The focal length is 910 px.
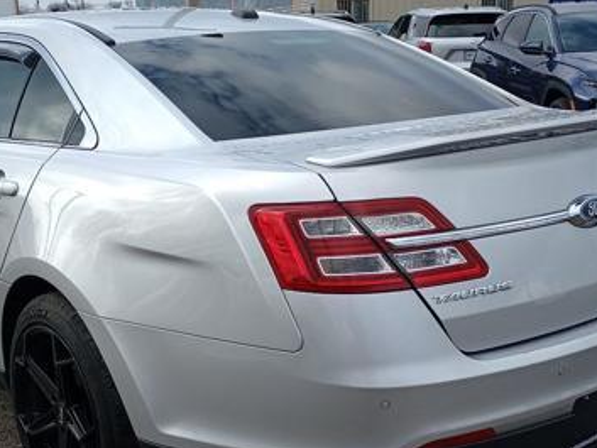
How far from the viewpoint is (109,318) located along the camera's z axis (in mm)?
2449

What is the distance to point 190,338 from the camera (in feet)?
7.45

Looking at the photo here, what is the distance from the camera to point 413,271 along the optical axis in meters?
2.11

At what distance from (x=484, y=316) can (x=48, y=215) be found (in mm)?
1343

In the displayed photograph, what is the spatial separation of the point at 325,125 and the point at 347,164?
64cm

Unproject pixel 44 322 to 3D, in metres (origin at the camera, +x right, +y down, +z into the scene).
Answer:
(-0.77, 0.30, 2.72)

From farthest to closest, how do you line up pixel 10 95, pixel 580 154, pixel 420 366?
1. pixel 10 95
2. pixel 580 154
3. pixel 420 366

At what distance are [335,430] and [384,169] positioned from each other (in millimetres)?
627

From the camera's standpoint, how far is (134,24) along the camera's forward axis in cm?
336

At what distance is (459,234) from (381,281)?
9.2 inches

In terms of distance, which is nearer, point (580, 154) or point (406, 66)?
point (580, 154)

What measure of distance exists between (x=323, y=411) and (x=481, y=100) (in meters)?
1.63

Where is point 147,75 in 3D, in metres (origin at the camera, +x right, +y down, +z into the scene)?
(-0.47, -0.47, 2.87)

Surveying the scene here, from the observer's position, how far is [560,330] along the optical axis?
2333mm

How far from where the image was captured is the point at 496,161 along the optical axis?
233 cm

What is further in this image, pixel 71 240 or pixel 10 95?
pixel 10 95

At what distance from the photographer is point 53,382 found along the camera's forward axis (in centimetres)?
284

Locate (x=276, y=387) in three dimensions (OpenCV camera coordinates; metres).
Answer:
(-0.05, 0.39, 2.15)

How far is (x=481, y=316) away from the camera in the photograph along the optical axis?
217 cm

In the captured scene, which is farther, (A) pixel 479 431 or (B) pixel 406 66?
(B) pixel 406 66

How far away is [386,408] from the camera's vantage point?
6.77 ft

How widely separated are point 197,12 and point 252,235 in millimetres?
1877

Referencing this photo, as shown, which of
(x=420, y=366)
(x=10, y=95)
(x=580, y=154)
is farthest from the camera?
(x=10, y=95)
